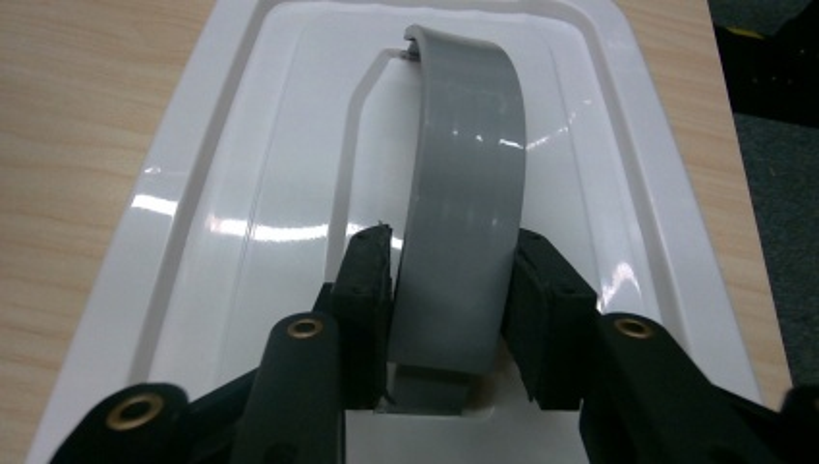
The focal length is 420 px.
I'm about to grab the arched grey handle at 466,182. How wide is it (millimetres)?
Just about 22 millimetres.

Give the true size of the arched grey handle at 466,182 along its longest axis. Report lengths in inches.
2.8 inches end to end.

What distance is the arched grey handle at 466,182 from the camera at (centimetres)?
8.0 centimetres or so.

